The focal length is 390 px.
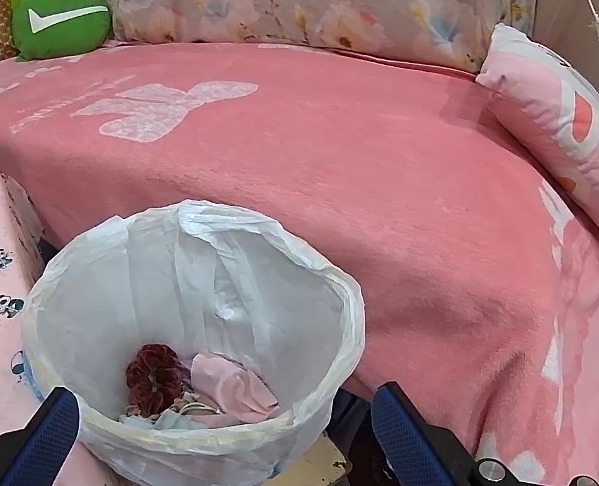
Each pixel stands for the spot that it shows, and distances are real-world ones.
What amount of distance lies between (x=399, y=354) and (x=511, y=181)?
0.875ft

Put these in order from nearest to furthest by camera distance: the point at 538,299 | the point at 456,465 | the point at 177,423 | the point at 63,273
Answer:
the point at 456,465 → the point at 63,273 → the point at 538,299 → the point at 177,423

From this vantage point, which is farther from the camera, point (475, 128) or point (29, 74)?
point (29, 74)

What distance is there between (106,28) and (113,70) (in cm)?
49.0

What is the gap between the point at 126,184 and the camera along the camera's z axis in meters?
0.42

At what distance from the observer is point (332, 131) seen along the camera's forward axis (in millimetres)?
479

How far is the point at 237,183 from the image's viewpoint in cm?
37.4

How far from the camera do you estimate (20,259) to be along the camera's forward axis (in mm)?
326

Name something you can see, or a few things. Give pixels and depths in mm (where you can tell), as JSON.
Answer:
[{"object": "white plastic bag", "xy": [199, 255], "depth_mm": 373}, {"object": "sofa", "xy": [319, 167], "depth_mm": 404}, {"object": "green cushion", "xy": [61, 19], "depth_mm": 946}, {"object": "pink pillow", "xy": [564, 129]}]

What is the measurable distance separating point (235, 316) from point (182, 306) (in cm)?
5.9

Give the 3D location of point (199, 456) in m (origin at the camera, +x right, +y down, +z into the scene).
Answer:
(-0.049, 0.112, 0.178)

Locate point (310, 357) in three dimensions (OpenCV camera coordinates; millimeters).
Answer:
(12, 105, 351)

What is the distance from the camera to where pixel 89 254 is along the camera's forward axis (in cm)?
29.7

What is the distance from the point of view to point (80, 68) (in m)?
0.79

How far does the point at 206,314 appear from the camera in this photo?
0.41 m

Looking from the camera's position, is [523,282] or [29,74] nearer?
[523,282]

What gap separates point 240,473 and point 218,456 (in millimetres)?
60

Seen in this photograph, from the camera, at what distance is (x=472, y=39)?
2.407 ft
